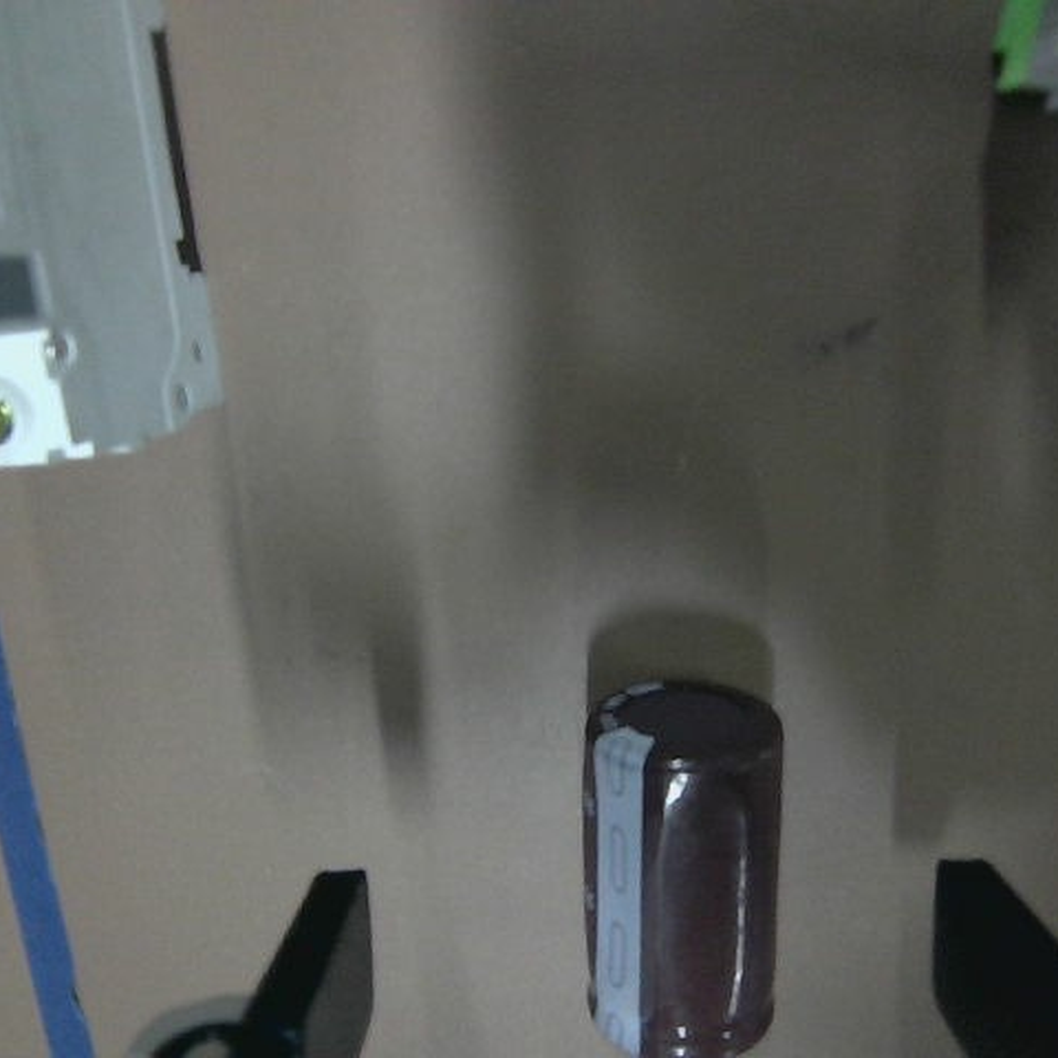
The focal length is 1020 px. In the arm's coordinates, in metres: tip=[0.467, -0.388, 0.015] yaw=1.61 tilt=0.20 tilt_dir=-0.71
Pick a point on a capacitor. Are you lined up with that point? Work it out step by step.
Capacitor: at (684, 759)
Where the gripper would land: (644, 898)
Gap right in the picture ≈ 0.005 m
Gap up in the picture ≈ 0.028 m
Picture right, in the arm's axes = (cos(yaw), sin(yaw)) = (cos(1.61), sin(1.61)) = (-0.039, 0.999)
Picture up, in the arm's axes = (-sin(yaw), cos(yaw)) = (-0.999, -0.039)
Move = gap right × picture right + gap up × picture up = 0.005 × (-0.039, 0.999) + 0.028 × (-0.999, -0.039) = (-0.028, 0.004) m
New position = tip + move = (0.467, -0.388) + (-0.028, 0.004) = (0.439, -0.384) m
Length of the move = √((-0.028)² + 0.004²) = 0.028 m
Lined up (within 0.02 m)? 0.028 ≥ 0.02, so no
